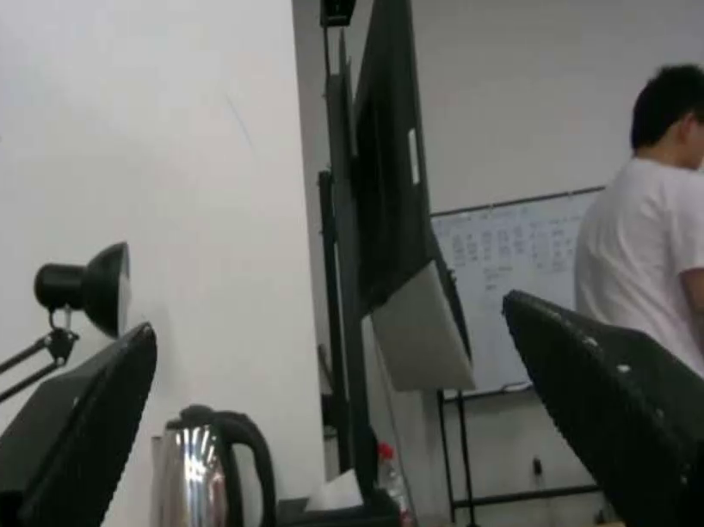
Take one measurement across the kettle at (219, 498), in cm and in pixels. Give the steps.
Physical size: about 19.2 cm
Opposite edges: (157, 496), (274, 500)
Size in pixels = sqrt((274 - 157)^2 + (500 - 496)^2) = 117 px
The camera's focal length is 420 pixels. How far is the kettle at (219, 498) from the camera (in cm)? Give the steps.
Depth = focal length * physical size / size in pixels = 420 * 19.2 / 117 = 68.9 cm
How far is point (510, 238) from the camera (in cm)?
263.0
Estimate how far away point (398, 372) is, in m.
2.03
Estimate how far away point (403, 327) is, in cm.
190.1
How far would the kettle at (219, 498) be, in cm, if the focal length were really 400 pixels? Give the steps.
Depth = focal length * physical size / size in pixels = 400 * 19.2 / 117 = 65.6 cm
